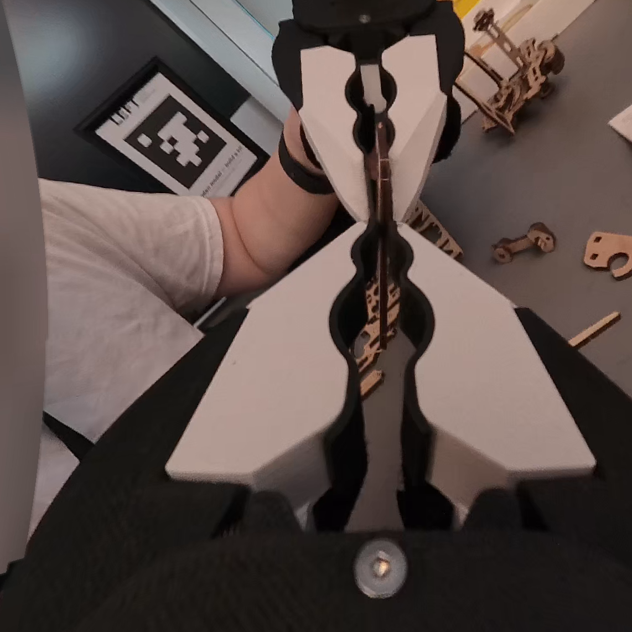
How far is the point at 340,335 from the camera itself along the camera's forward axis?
9.3 centimetres

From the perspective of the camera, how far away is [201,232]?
43.6 centimetres

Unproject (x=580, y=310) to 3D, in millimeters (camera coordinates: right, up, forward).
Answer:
(113, 3, 175)

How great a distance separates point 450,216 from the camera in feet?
1.01

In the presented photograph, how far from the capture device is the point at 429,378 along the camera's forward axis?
0.08 metres

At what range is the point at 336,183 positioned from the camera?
16.7cm

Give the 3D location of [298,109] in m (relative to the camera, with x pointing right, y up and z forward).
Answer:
(-0.007, 0.089, 0.184)

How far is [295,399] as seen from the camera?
0.08 m

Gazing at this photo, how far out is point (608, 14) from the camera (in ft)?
0.93

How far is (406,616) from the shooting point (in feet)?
0.16

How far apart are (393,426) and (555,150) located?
0.19 meters

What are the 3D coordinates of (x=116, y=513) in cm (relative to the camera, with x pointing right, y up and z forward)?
(-2.5, -2.5, 6.9)

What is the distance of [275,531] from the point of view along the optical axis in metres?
0.06
